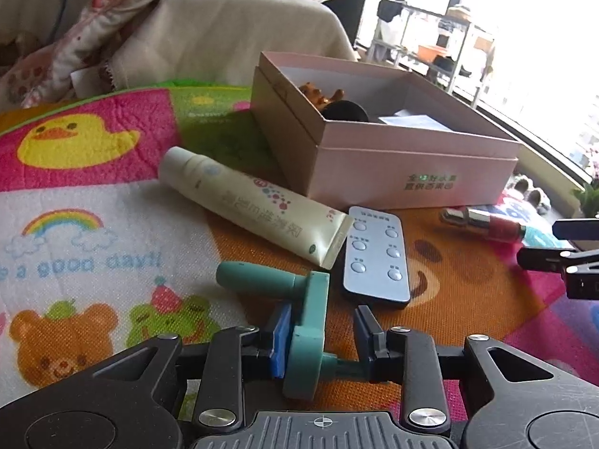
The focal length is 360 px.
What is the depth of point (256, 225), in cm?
20.3
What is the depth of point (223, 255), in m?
0.191
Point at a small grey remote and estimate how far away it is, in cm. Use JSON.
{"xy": [374, 267], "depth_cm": 19.9}
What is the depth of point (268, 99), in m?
0.299
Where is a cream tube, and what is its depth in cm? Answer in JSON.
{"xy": [303, 226], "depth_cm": 20.6}
